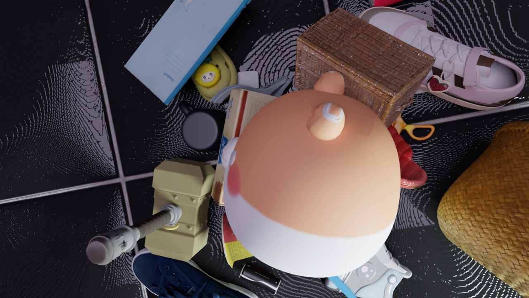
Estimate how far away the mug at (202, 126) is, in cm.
74.7
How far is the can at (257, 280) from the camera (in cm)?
77.6
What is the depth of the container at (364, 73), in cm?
62.6
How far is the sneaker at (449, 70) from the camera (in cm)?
62.1
